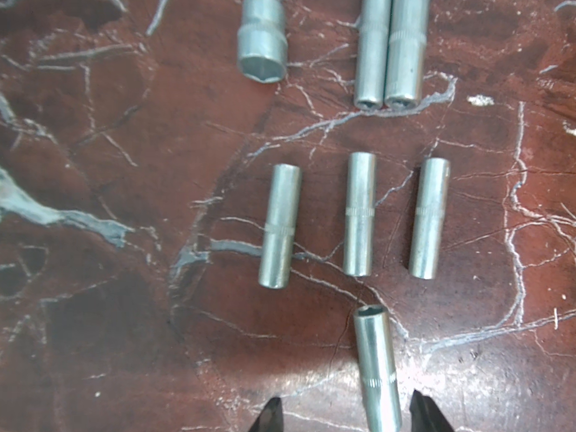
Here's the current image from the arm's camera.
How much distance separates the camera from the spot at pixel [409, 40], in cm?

11.5 cm from the camera.

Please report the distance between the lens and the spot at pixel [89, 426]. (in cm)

It's about 14.5 cm away.

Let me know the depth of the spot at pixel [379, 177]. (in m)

About 0.130 m from the camera.

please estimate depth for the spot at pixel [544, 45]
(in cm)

Its depth is about 12.1 cm.

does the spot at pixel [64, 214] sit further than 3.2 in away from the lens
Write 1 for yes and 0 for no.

1

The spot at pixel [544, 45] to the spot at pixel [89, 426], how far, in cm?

I'd say 24.6 cm.

